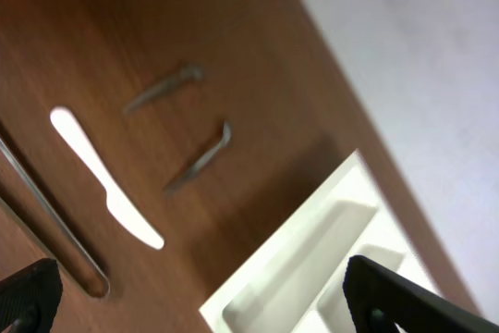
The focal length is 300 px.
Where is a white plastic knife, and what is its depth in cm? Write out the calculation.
Location: (123, 209)
Edges: (52, 109), (151, 246)
Apparent size = sqrt((151 - 52)^2 + (246 - 109)^2) = 169 px
Physical size: about 17.1 cm
Distance = focal length * physical size / apparent size = 300 * 17.1 / 169 = 30.4 cm
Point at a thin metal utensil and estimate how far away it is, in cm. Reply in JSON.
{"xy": [200, 163], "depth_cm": 36.5}
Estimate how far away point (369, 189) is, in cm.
44.1
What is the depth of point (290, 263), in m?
0.40
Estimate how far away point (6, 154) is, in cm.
26.8
